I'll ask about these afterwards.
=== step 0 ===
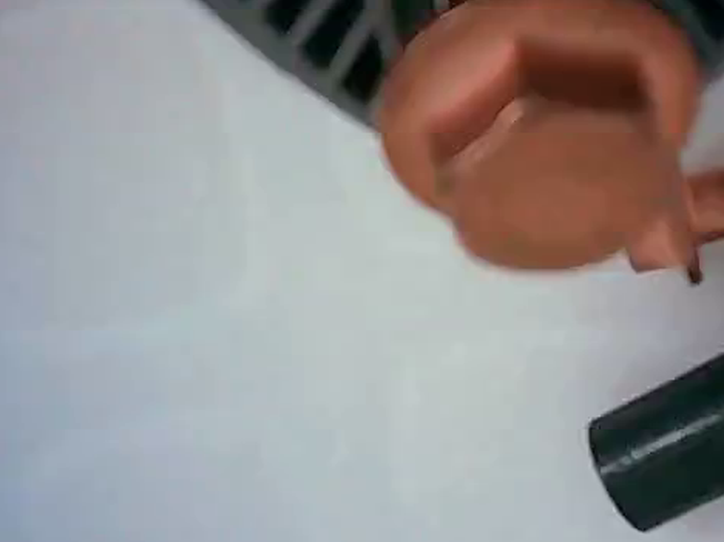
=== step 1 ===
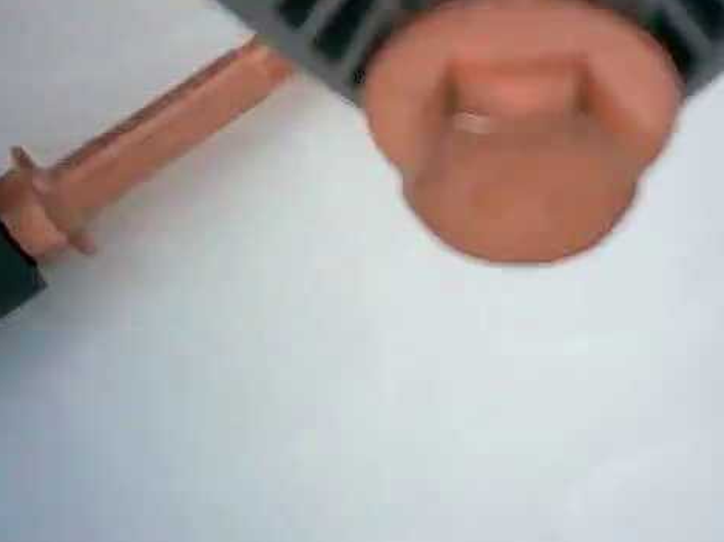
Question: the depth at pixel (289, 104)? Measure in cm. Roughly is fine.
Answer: 27

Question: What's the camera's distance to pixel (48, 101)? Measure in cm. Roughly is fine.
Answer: 28

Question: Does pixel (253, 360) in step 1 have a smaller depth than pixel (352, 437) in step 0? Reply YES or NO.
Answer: NO.

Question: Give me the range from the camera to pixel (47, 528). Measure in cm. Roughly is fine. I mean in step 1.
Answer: 28

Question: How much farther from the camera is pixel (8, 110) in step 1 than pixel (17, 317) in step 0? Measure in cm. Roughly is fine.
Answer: 7

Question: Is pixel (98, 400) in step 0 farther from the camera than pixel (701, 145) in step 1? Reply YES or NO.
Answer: NO.

